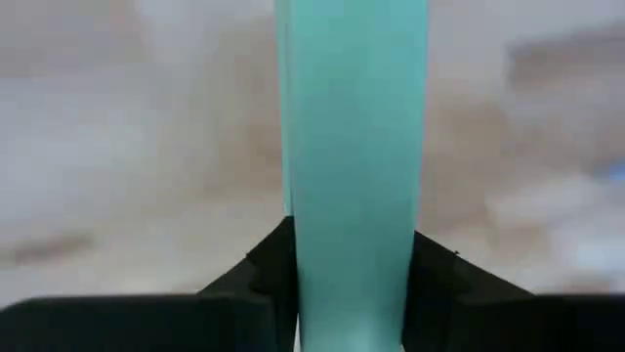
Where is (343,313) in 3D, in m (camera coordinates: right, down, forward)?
(0.007, 0.033, 0.078)

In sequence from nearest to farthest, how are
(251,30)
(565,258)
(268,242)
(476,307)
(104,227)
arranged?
(476,307), (268,242), (251,30), (104,227), (565,258)

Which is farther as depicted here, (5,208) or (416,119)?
(5,208)

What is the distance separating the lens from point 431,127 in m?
0.184

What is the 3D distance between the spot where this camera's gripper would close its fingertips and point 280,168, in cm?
8.0

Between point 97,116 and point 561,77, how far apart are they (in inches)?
10.00

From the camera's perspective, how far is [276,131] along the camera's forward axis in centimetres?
17.0

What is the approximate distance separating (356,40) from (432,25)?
0.122 metres

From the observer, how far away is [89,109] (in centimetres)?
14.9

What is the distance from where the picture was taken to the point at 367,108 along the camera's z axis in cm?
6.5

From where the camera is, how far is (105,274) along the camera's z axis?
189 mm

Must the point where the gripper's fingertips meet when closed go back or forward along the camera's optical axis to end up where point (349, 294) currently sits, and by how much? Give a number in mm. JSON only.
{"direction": "back", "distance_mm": 33}

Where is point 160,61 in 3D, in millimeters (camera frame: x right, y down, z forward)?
(-72, -55, 146)

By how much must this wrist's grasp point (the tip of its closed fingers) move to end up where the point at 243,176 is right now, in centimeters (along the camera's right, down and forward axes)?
(-5.0, -2.1, 6.8)

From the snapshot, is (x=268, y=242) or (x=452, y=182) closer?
(x=268, y=242)

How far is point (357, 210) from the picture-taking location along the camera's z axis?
0.071 metres

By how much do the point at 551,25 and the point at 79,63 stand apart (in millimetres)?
238

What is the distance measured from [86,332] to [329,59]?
57 millimetres

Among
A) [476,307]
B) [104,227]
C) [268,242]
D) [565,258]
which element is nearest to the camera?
[476,307]

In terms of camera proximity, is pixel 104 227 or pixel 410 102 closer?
pixel 410 102

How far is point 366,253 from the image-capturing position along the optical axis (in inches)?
2.90

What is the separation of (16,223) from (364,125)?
20.0cm

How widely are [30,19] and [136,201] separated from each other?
92 mm

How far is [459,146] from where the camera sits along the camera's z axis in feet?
0.633

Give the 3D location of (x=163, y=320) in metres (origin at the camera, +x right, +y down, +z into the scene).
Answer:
(-0.017, 0.016, 0.035)

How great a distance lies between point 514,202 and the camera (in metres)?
0.221

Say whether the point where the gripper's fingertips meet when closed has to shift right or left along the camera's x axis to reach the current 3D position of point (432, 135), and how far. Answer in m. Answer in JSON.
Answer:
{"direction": "right", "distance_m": 0.059}
